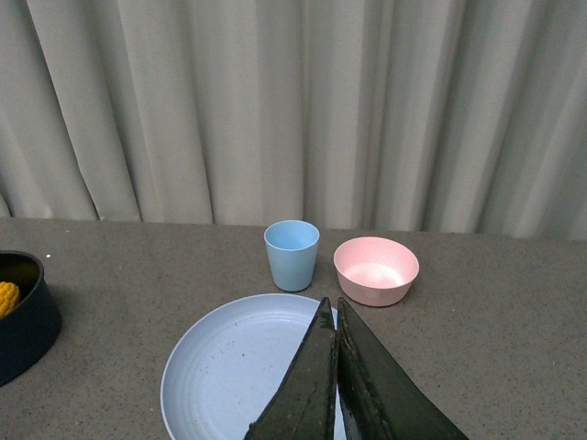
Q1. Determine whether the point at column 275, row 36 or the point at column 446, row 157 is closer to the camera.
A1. The point at column 275, row 36.

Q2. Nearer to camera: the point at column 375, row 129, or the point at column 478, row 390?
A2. The point at column 478, row 390.

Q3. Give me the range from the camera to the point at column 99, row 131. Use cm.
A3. About 60.7 cm.

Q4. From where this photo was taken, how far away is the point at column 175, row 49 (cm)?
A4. About 53.3 cm.

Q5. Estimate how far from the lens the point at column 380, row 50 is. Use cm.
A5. About 55.3 cm.

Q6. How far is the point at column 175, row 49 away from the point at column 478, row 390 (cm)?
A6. About 59.2 cm.

